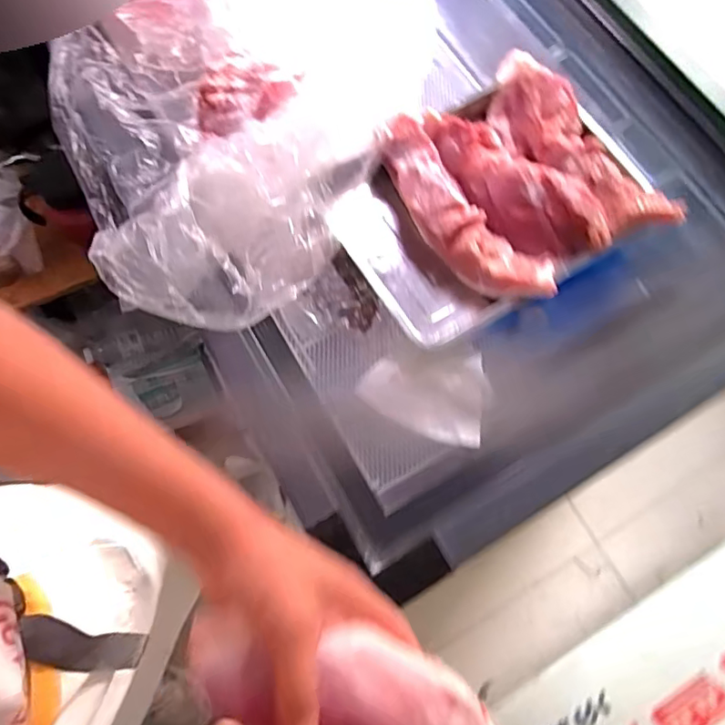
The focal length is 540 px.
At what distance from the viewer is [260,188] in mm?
587

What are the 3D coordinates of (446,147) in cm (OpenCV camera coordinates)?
(11.2, -28.5, 71.5)

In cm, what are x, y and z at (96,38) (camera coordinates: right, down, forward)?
(-37.5, -45.6, 76.0)

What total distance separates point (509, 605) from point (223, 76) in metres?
1.33

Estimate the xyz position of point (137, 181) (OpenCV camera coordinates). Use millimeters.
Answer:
(-287, -232, 691)

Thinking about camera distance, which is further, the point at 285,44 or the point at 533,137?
the point at 285,44

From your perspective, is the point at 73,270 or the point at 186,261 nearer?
the point at 186,261

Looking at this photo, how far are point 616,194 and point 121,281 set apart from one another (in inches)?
23.23

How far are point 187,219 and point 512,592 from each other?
126.5 centimetres

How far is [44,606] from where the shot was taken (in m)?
0.43

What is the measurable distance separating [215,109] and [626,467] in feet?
4.40

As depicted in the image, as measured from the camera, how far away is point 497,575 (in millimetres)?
1425

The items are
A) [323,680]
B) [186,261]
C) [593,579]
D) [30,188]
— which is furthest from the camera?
[593,579]

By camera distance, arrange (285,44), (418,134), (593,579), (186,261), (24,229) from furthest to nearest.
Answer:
1. (593,579)
2. (24,229)
3. (285,44)
4. (418,134)
5. (186,261)

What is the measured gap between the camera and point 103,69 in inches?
30.23

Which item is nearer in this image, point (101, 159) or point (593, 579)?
point (101, 159)

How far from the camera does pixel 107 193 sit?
0.72 meters

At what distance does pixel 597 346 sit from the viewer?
713 millimetres

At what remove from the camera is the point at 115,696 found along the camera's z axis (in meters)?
0.57

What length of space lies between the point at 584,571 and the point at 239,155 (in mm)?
1312

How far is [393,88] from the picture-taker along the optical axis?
2.927ft

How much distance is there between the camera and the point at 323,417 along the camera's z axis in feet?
2.11

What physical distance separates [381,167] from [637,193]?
1.070ft
